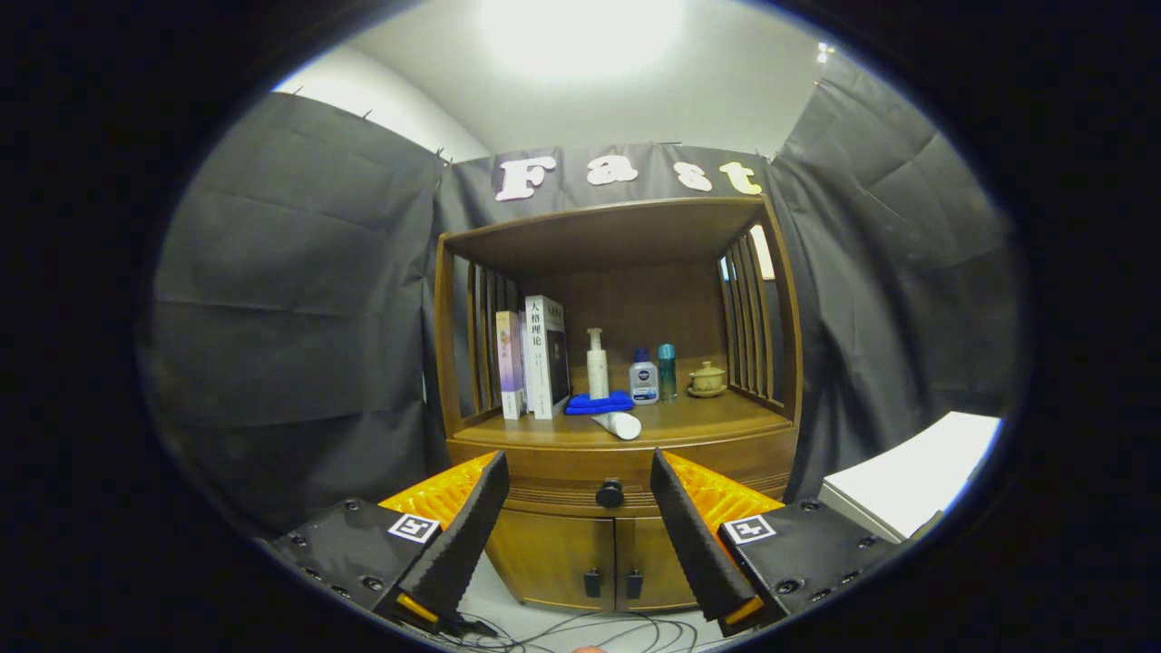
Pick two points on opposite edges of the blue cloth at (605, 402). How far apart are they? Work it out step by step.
Physical span ≈ 13.0 cm
Endpoints: (566, 406), (631, 400)
Span in the image = √((631 - 566)² + (406 - 400)²) = 65 px
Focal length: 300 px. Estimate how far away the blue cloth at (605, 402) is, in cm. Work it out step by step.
Depth = focal length × physical span / span in the image = 300 × 13.0 / 65 = 60.0 cm
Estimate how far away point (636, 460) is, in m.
0.37
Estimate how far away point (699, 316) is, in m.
0.71
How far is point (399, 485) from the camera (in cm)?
68.7
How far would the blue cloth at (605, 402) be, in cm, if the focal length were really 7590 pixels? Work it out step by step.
Depth = focal length × physical span / span in the image = 7590 × 13.0 / 65 = 1518.0 cm
